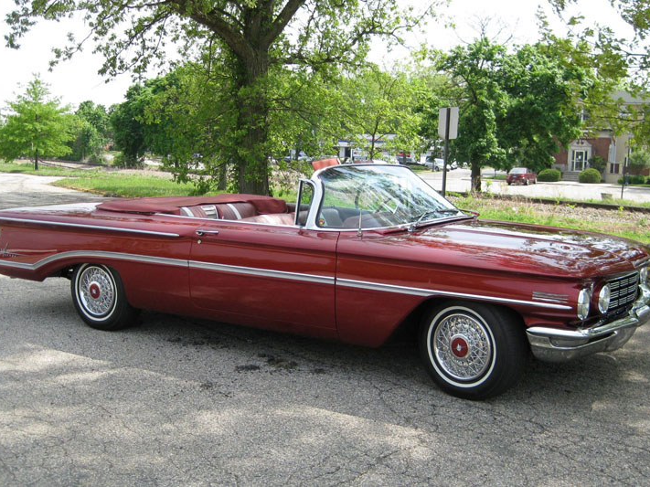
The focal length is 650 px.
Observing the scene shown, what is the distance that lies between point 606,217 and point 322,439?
1488cm

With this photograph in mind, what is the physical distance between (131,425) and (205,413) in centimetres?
43

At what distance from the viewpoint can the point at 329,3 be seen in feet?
47.3

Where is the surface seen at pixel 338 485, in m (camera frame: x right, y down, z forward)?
(0.06, 1.14, 3.05)

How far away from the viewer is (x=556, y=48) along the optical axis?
875 centimetres

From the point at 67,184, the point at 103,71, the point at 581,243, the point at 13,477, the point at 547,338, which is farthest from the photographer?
the point at 67,184

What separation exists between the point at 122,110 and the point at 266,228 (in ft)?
144

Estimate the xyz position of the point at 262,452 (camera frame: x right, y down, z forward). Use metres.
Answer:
(-0.32, 1.09, 3.39)

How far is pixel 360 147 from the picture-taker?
1499cm

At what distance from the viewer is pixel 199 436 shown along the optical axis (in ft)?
11.7

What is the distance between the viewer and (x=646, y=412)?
395 centimetres

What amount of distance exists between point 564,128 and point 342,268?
1064 inches

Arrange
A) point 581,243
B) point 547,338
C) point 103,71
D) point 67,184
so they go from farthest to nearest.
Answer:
point 67,184 > point 103,71 > point 581,243 > point 547,338

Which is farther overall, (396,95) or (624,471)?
(396,95)

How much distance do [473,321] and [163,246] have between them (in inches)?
99.5

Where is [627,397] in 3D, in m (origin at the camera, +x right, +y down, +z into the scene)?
(1.96, 1.00, 4.19)

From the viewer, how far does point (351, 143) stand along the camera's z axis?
15046 mm

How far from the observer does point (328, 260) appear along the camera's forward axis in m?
4.45

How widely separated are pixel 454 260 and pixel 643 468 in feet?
4.92

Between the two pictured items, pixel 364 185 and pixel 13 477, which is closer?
pixel 13 477

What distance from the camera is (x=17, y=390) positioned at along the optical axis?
4205mm

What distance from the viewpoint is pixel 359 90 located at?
1508 cm
